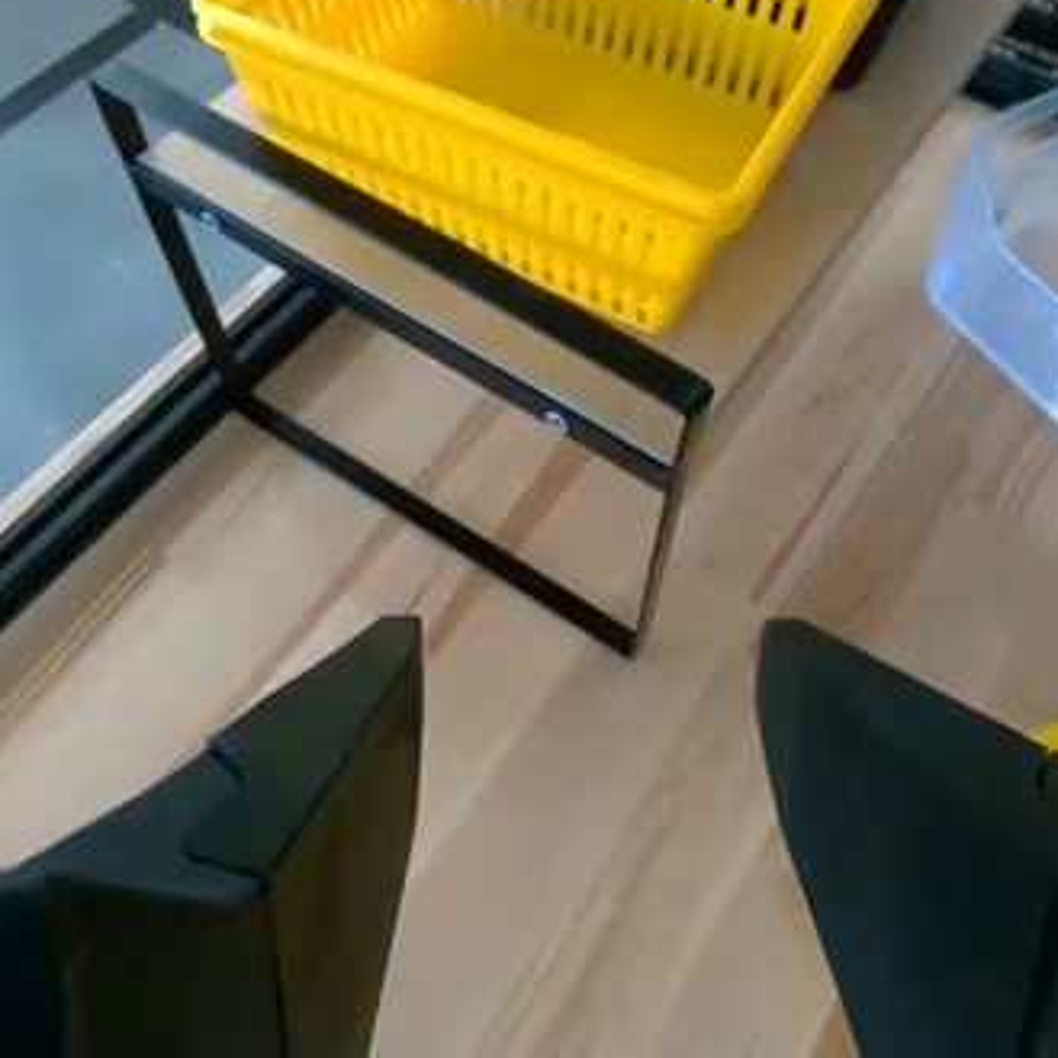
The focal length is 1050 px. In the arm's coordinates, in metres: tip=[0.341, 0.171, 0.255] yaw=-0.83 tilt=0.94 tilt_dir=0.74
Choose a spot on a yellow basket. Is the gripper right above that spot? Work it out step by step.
Yellow basket: pixel (541, 62)
Spot straight below the gripper: (544, 1017)
Gap right in the image ~ -0.002 m
Gap up in the image ~ 0.262 m
Image right, in the arm's axes = (cos(yaw), sin(yaw)) = (cos(-0.83), sin(-0.83)) = (0.675, -0.738)
Image up, in the arm's axes = (-sin(yaw), cos(yaw)) = (0.738, 0.675)
Move = gap right * image right + gap up * image up = -0.002 * (0.675, -0.738) + 0.262 * (0.738, 0.675) = (0.192, 0.178) m
Target = tip + move = (0.341, 0.171) + (0.192, 0.178) = (0.533, 0.349) m
Distance to move = sqrt(0.192**2 + 0.178**2) = 0.262 m
Lined up (within 0.02 m)? 0.262 >= 0.02, so no
